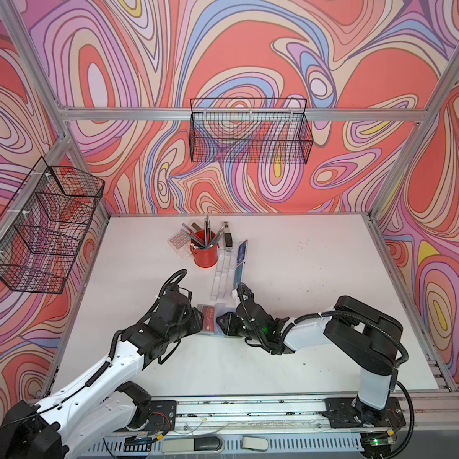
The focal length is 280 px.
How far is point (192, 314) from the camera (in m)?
0.735
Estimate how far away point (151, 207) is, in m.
1.251
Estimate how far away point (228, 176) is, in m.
1.144
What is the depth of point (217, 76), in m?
0.869
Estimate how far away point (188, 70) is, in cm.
85.5
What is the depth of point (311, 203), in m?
1.249
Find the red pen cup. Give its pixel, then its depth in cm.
(204, 248), 100.5 cm
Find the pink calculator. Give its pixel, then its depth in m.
(180, 241), 1.122 m
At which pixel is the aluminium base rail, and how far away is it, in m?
(379, 425), 0.662 m
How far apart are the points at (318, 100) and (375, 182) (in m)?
0.456
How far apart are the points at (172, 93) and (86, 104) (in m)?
0.286
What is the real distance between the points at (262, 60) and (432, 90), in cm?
55.0
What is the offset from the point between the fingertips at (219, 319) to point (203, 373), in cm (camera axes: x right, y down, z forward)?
-4.5, 13.2, -8.8
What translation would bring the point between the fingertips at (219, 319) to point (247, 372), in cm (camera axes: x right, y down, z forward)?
8.4, 13.0, -8.7
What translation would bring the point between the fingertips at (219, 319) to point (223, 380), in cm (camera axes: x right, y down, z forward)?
1.6, 14.7, -10.0
